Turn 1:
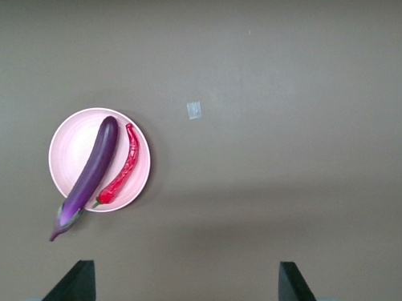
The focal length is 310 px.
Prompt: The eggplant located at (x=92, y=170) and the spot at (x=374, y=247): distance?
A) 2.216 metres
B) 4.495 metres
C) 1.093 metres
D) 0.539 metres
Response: D)

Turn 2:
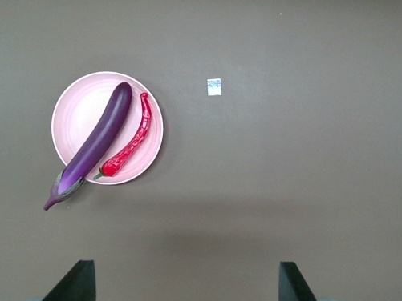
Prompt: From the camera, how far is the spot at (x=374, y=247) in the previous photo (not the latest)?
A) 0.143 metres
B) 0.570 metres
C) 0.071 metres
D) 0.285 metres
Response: B)

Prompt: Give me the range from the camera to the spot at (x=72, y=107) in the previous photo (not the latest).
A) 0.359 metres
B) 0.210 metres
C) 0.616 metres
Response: C)

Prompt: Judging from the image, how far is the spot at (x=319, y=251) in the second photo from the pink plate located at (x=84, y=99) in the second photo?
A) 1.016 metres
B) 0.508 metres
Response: B)

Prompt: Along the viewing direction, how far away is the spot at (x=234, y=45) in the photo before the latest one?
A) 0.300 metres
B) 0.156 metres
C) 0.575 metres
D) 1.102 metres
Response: C)

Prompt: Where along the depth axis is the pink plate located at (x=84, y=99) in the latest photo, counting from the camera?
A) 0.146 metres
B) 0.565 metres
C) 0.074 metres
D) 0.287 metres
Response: B)

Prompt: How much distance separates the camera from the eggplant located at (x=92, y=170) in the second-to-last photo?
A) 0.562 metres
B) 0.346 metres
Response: A)

